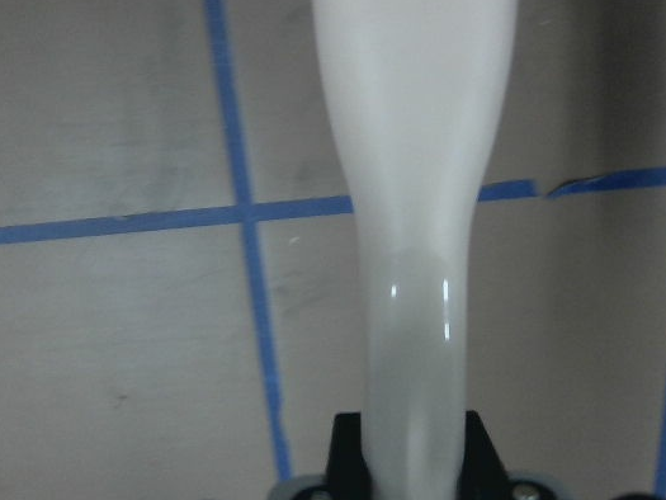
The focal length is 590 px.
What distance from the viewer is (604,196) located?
0.30 m

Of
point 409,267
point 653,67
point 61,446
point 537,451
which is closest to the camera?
point 409,267

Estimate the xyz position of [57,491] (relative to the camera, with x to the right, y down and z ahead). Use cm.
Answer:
(-18.1, 15.9, 40.1)

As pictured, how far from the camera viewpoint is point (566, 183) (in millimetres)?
298

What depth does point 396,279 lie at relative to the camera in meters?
0.12

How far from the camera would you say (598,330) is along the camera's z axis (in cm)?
32.9

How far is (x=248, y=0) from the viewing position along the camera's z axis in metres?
0.28

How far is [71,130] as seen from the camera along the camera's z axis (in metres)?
0.31

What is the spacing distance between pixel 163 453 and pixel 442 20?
1.144 ft

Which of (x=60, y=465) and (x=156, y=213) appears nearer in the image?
(x=156, y=213)

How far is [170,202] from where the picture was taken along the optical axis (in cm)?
31.9

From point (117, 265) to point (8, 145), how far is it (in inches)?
3.27

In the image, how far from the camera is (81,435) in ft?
1.25

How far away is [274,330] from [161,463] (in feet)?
0.41

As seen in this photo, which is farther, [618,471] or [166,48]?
[618,471]

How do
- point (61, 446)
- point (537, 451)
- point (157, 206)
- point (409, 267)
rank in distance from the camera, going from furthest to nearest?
1. point (61, 446)
2. point (537, 451)
3. point (157, 206)
4. point (409, 267)

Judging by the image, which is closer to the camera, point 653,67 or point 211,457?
point 653,67

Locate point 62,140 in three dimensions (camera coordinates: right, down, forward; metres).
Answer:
(-0.140, -0.057, 0.311)

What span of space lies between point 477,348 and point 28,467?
29.8cm

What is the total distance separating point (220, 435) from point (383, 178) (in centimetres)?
29.8

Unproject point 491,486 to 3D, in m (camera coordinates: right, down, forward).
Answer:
(0.032, 0.048, 0.119)

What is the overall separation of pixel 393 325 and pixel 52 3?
25.7 cm

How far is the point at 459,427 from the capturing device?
0.417ft
